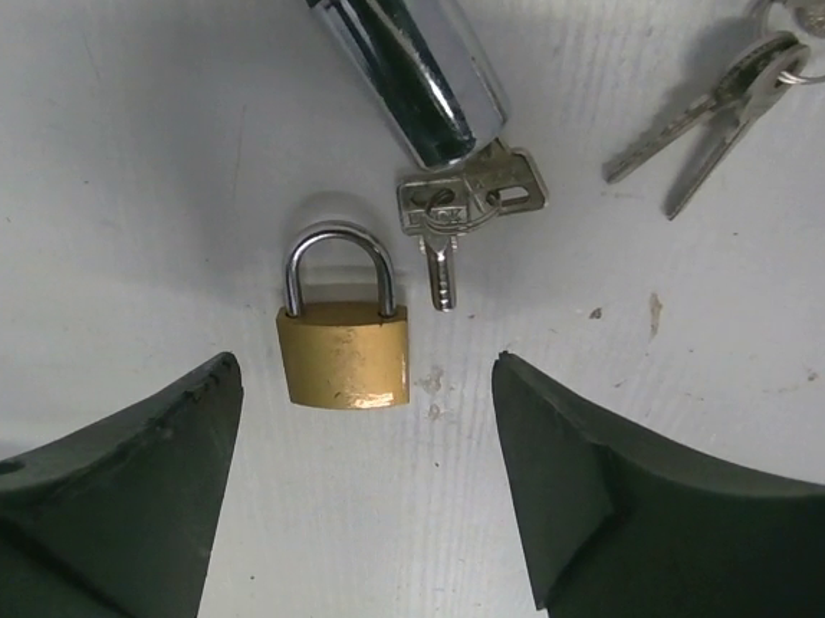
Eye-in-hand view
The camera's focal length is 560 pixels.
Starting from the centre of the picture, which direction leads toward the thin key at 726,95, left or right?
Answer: right
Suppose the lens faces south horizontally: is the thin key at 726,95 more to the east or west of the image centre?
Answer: west
